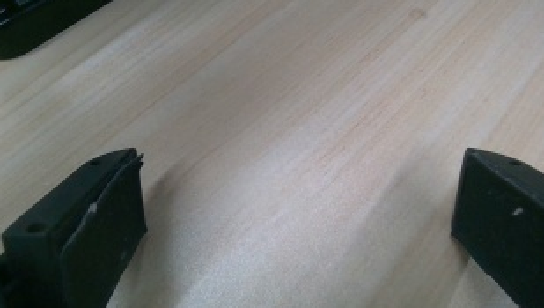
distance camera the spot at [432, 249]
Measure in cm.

around 10.2 centimeters

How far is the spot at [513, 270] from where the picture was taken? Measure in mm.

around 73 millimeters

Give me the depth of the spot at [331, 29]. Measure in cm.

around 13.4 centimeters

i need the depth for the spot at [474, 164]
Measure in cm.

around 8.1 centimeters

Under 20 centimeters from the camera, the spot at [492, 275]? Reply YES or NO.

YES

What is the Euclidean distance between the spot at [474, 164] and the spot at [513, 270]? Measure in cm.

around 2.1 centimeters

